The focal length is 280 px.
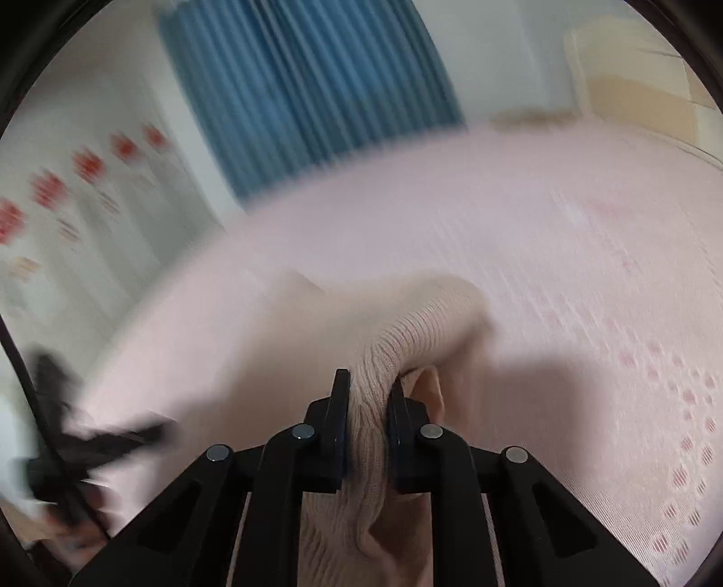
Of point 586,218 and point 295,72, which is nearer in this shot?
point 586,218

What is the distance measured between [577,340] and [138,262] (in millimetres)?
2182

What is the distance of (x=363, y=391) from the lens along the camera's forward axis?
108 mm

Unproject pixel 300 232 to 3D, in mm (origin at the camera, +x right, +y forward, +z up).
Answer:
(-161, 649, 180)

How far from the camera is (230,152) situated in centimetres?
184.8

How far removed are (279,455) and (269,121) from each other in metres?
2.29

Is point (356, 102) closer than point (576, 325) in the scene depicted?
No

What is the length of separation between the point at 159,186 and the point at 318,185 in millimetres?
1631

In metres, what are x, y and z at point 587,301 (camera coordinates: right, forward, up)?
(0.201, 0.196, 0.005)

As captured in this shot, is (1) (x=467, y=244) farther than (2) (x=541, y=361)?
Yes

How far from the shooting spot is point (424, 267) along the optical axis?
13.14 inches

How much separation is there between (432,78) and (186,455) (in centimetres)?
220.2

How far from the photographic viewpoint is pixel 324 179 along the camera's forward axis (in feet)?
3.89

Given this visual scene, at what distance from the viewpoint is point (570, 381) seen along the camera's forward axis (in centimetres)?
15.5

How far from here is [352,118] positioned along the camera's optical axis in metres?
1.67

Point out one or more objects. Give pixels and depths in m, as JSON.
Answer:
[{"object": "ribbed beige knit garment", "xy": [407, 334], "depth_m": 0.134}, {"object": "pink bedspread", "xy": [565, 271], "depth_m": 0.235}]

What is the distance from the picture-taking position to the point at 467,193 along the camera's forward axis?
47.1 cm

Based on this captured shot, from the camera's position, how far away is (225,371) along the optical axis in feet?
1.04
